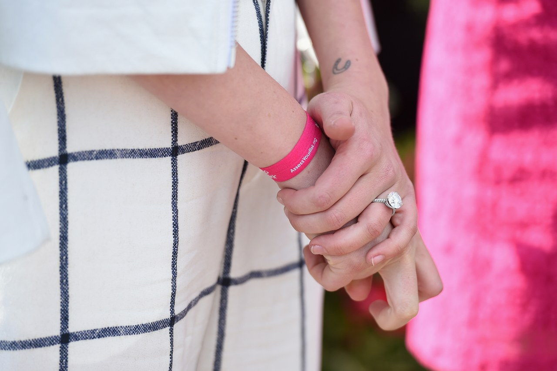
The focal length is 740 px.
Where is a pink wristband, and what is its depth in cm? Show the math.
Position in the image: (297, 154)
Edges: (275, 181), (318, 125)
Apparent size = √((318 − 275)² + (181 − 125)²) = 71 px
True size ≈ 5.9 cm
Depth = focal length × true size / apparent size = 740 × 5.9 / 71 = 61.5 cm
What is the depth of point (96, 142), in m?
0.569
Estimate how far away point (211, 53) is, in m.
0.521
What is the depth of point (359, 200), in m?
0.618
